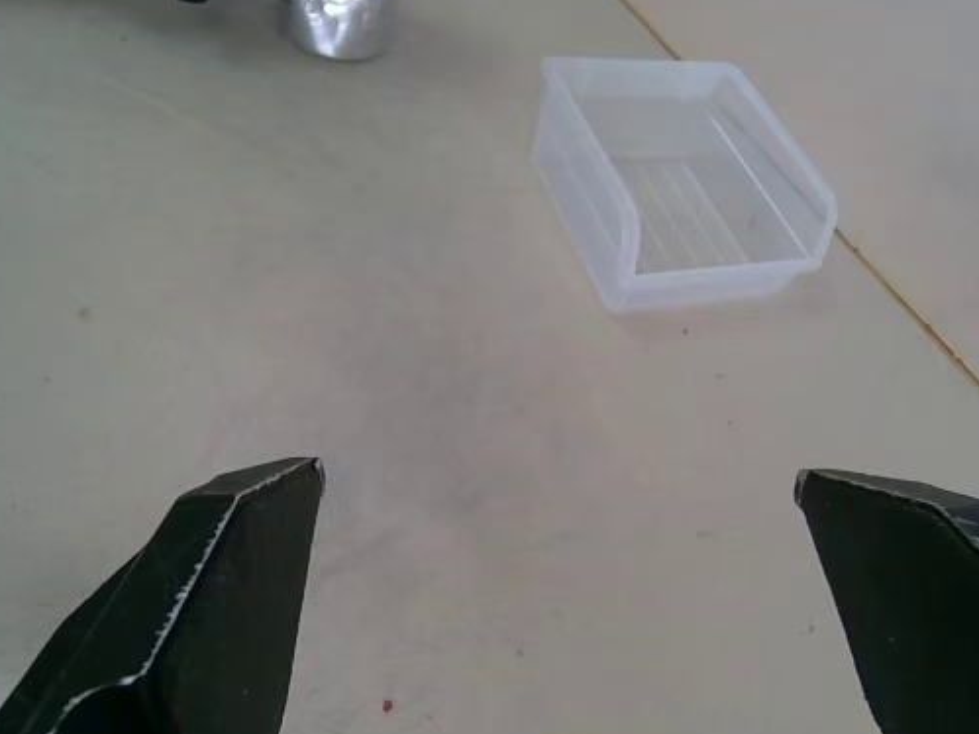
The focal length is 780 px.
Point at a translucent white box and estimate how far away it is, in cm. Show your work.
Position in the image: (689, 201)
Endpoints: (546, 185), (824, 185)
Apparent span = 824 - 546 = 278 px
Physical span ≈ 11.1 cm
Distance = focal length * physical span / apparent span = 780 * 11.1 / 278 = 31.1 cm
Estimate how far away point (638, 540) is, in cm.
24.3
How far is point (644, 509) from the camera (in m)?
0.251
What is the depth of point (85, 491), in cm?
20.7
